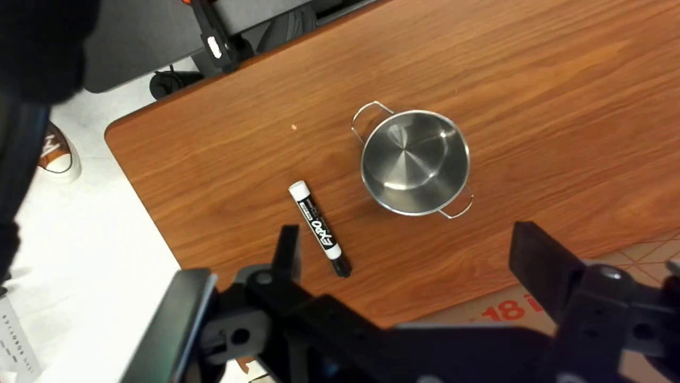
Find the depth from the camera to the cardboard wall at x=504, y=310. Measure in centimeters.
~43.4 centimeters
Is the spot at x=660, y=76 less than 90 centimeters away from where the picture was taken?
yes
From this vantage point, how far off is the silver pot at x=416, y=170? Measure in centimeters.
~41.2 centimeters
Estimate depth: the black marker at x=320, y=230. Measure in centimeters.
~41.6 centimeters
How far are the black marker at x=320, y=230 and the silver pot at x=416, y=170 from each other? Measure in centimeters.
~12.0 centimeters
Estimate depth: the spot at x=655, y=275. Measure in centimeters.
~38.5 centimeters
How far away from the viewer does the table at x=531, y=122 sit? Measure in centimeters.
~39.6 centimeters
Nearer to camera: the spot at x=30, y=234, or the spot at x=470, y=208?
the spot at x=470, y=208
